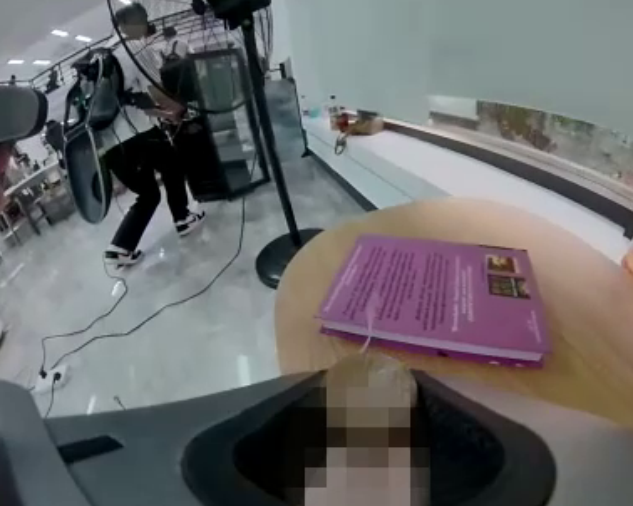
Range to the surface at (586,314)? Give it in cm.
18.7
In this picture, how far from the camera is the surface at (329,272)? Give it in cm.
35.8
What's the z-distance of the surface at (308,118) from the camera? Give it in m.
2.335
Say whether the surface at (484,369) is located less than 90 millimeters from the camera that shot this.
No.
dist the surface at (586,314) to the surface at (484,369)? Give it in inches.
6.3
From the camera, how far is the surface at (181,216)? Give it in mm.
1611
